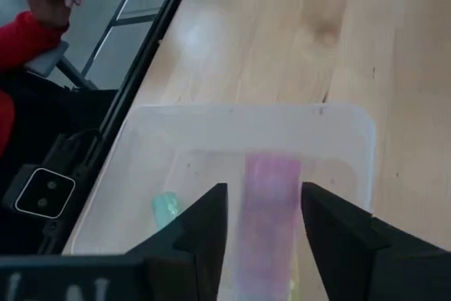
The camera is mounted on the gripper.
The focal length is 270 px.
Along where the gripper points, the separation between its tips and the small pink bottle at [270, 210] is 9.0 centimetres.
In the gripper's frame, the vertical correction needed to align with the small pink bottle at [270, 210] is 6.4 centimetres down.
